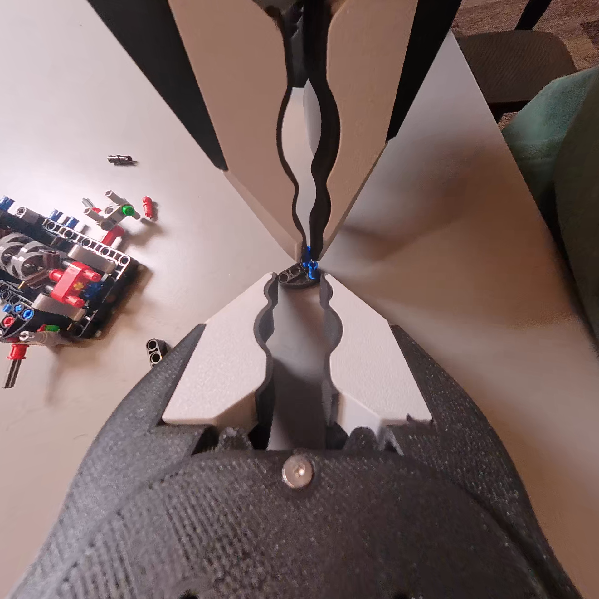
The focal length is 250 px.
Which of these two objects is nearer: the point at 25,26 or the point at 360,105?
the point at 360,105

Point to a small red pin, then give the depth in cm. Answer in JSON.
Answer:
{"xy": [148, 206], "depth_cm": 17.2}

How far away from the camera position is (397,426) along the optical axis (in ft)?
0.205

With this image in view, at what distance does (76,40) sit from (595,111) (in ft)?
1.279

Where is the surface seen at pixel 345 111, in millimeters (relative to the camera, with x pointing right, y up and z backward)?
(15, 61, -81)

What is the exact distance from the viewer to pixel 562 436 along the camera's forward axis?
127mm

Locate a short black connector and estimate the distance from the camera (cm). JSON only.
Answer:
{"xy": [155, 348], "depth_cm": 14.5}

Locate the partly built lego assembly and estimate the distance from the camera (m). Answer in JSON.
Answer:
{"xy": [51, 275], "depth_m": 0.141}

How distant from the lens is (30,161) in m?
0.195

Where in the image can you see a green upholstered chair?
(557, 155)

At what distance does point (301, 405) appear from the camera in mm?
139

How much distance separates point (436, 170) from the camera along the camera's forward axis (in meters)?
0.170

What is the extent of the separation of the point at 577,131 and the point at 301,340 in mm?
190

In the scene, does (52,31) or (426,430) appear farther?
(52,31)

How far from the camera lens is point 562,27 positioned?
115.9 centimetres

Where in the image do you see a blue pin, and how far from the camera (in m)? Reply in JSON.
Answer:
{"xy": [313, 270], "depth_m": 0.145}

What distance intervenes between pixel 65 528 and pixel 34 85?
0.338 metres

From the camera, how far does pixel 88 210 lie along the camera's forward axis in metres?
0.150

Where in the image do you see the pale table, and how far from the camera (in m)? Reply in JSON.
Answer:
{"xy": [437, 259], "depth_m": 0.155}

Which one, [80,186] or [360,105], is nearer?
[360,105]

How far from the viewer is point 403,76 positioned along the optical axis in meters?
0.078

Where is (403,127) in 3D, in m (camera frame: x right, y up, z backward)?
(0.075, 0.123, -0.181)
